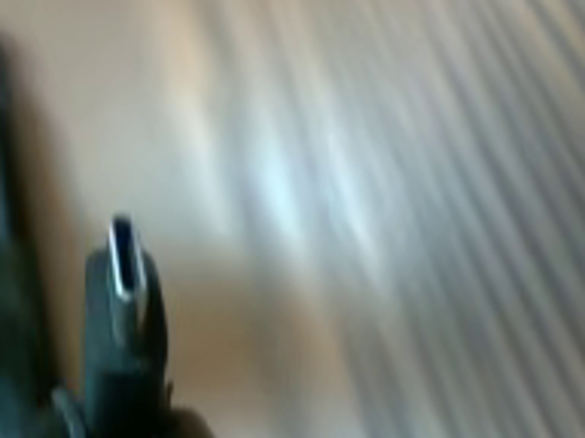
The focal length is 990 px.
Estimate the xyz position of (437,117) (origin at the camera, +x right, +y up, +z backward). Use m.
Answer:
(0.041, 0.030, -0.297)

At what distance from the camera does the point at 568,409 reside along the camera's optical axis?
10.06 inches

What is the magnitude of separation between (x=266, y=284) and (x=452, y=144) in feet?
0.247

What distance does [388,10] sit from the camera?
0.317 meters

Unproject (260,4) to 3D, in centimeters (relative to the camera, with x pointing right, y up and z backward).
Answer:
(-1.2, 7.8, -35.5)

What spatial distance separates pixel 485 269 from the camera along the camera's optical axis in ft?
0.909

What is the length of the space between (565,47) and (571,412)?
0.094 meters

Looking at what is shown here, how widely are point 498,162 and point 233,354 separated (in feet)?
0.345

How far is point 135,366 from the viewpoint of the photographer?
8.4 centimetres

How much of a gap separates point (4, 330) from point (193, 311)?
79mm

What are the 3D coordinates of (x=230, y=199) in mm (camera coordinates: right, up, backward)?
(-22, 7, -343)

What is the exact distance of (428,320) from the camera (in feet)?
0.935

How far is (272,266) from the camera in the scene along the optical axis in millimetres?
324

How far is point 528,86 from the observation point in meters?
0.281

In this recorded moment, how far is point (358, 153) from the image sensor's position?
12.32 inches

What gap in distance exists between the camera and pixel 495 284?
0.274m
